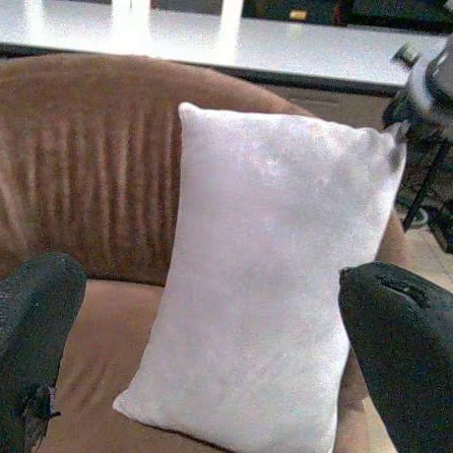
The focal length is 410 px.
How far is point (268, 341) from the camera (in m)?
0.489
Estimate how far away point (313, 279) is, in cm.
47.9
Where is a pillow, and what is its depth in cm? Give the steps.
Location: (270, 285)
Endpoints: (222, 447), (296, 116)
Size in pixels = sqrt((296 - 222)^2 + (447 - 116)^2) = 339 px
Actual size ≈ 42.1 cm
Distance = focal length * actual size / size in pixels = 410 * 42.1 / 339 = 50.9 cm
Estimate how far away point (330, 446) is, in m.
0.524
